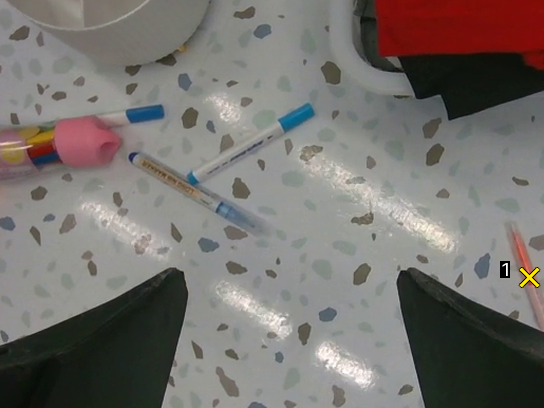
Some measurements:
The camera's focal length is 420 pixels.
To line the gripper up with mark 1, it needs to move 197 mm right.
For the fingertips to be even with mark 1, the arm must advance 105 mm.
